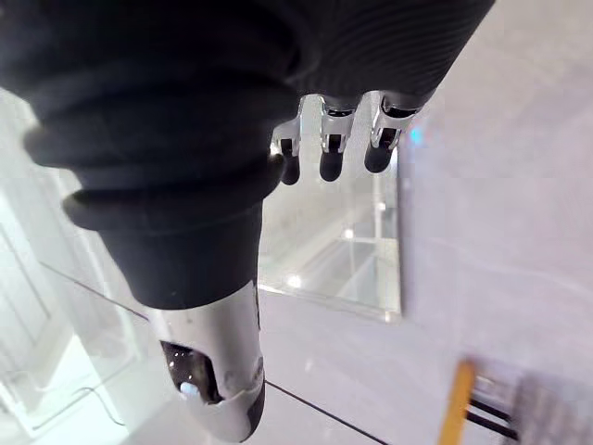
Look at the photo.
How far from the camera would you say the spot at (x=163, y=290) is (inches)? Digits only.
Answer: 2.3
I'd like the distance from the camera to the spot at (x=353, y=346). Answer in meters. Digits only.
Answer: 0.323
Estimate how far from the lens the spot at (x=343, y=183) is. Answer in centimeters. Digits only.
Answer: 26.9
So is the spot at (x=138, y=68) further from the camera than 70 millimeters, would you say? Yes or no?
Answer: no
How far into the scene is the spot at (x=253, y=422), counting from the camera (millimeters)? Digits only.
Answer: 79
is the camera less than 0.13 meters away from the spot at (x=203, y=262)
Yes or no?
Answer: yes
